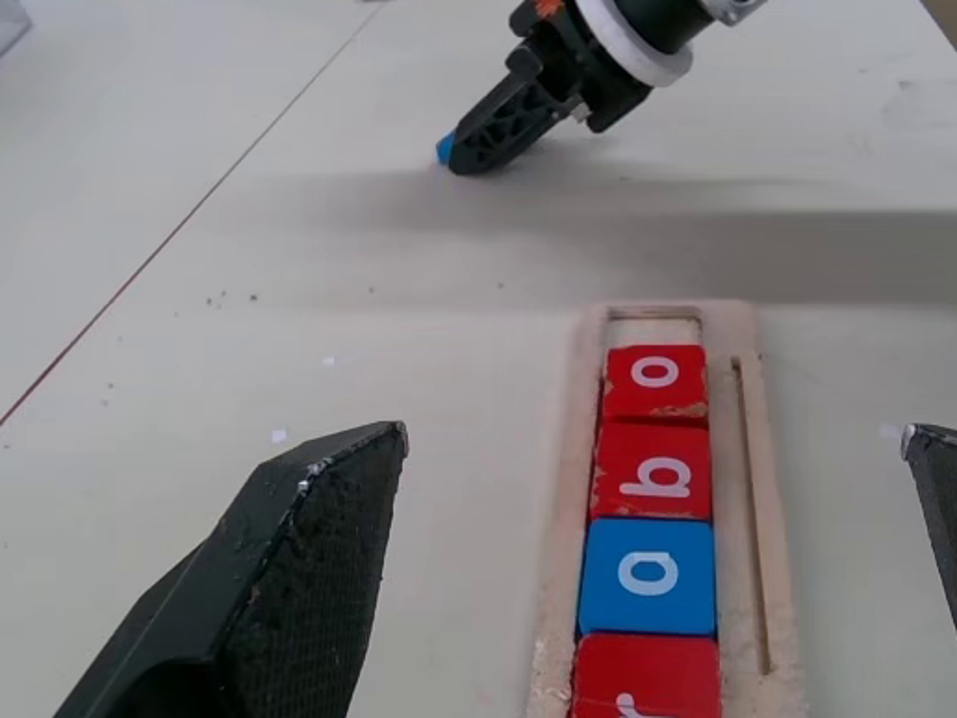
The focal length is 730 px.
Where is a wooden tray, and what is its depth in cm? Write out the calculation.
Pixel: (553, 559)
Endpoints: (542, 569), (789, 569)
Apparent size = 789 - 542 = 247 px
Real size ≈ 6.2 cm
Depth = focal length × real size / apparent size = 730 × 6.2 / 247 = 18.3 cm
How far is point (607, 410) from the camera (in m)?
0.217
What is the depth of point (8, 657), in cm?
17.8
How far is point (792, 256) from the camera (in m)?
0.285
